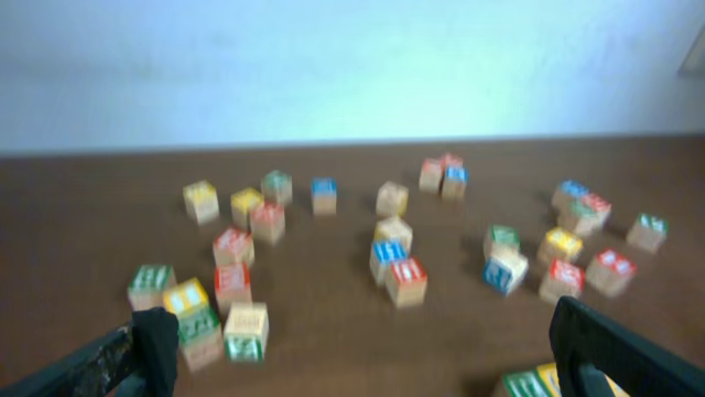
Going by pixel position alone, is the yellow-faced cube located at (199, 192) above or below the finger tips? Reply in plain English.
The yellow-faced cube located at (199, 192) appears above the finger tips in the camera image.
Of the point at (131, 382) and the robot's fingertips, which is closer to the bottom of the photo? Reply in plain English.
The point at (131, 382) is closer to the bottom edge than the robot's fingertips.
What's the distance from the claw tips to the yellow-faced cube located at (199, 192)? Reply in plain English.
The straight-line distance between the gripper tips and the yellow-faced cube located at (199, 192) is 39.4 cm.
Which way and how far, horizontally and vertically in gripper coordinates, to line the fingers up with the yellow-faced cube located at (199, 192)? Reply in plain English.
Aligning the claw with the yellow-faced cube located at (199, 192) in the end effector's frame takes 18.8 cm left and 11.4 cm down.
